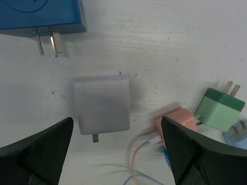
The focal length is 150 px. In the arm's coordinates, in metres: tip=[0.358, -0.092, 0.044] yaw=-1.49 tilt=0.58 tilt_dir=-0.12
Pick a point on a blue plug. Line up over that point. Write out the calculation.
Blue plug: at (39, 16)
Going straight down, the gripper lands at: (117, 116)
Offset right in the image ≈ -0.052 m
Offset up in the image ≈ 0.085 m
Image right, in the arm's axes = (cos(yaw), sin(yaw)) = (cos(-1.49), sin(-1.49)) = (0.081, -0.997)
Image up, in the arm's axes = (-sin(yaw), cos(yaw)) = (0.997, 0.081)
Move = offset right × image right + offset up × image up = -0.052 × (0.081, -0.997) + 0.085 × (0.997, 0.081) = (0.081, 0.059) m
Target = tip + move = (0.358, -0.092) + (0.081, 0.059) = (0.439, -0.033) m
Distance to move = √(0.081² + 0.059²) = 0.100 m
Lined up to begin with (within 0.02 m)? 0.100 ≥ 0.02, so no
